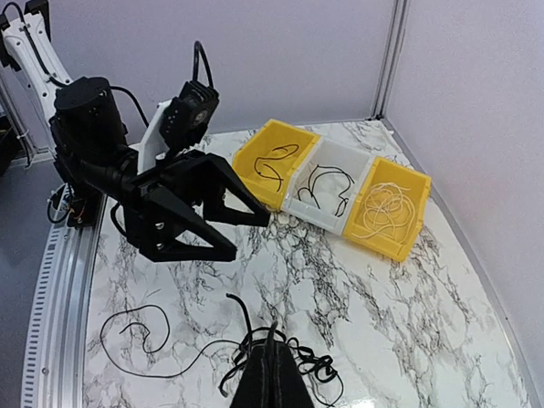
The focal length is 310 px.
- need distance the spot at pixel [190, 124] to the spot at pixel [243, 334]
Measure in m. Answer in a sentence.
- The direct distance between the spot at pixel [190, 124] and the spot at pixel [243, 334] works out to 0.334 m.
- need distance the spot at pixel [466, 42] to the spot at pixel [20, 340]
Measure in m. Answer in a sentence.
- The direct distance between the spot at pixel [466, 42] and the spot at pixel [20, 340] works out to 0.989 m.
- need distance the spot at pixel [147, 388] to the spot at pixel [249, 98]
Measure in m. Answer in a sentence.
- The direct distance between the spot at pixel [147, 388] and the spot at pixel [249, 98] works out to 0.686 m.
